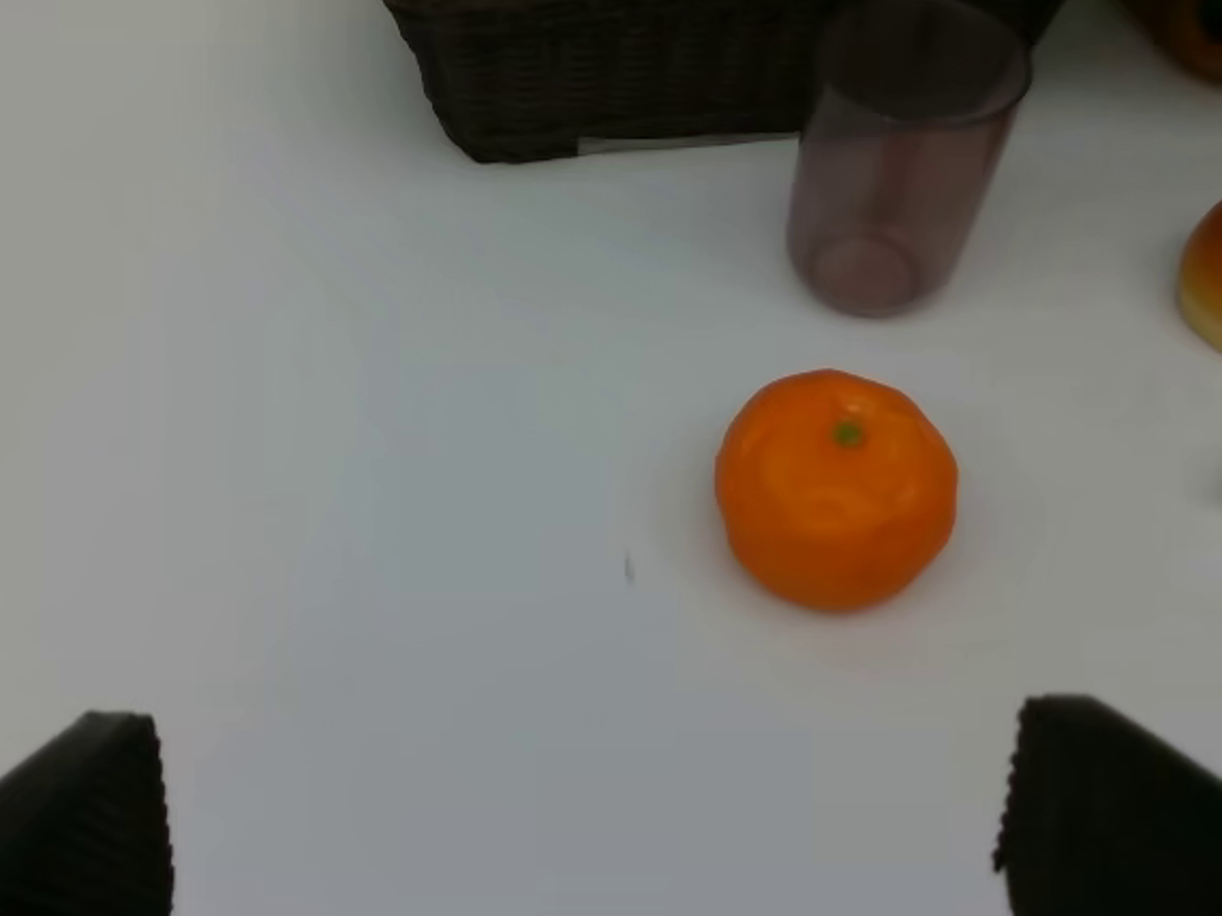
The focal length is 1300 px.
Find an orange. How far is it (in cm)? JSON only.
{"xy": [837, 489], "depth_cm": 39.2}
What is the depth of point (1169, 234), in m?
0.52
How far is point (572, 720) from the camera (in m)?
0.41
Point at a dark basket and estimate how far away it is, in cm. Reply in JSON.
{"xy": [709, 58], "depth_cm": 51.4}
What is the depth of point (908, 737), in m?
0.40
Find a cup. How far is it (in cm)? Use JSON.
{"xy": [902, 153], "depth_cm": 42.9}
